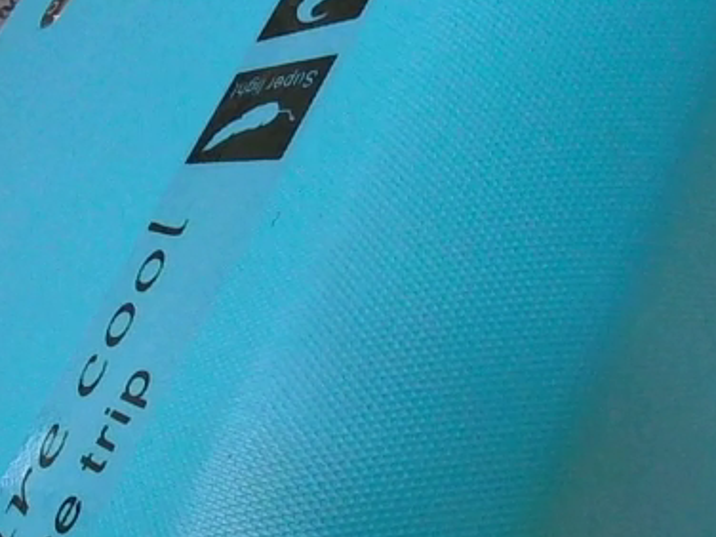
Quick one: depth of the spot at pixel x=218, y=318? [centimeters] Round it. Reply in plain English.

It's 10 centimeters away.

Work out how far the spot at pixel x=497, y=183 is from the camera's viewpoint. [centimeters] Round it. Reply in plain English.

I'd estimate 10 centimeters.

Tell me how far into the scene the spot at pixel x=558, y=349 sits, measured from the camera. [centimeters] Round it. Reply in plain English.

About 9 centimeters.

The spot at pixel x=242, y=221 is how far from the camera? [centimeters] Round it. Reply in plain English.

I'd estimate 11 centimeters.

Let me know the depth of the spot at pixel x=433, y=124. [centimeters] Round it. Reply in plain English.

10 centimeters from the camera.

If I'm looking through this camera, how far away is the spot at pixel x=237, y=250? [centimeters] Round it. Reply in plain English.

Around 11 centimeters.

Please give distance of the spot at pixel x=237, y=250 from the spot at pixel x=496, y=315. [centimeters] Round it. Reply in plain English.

4 centimeters

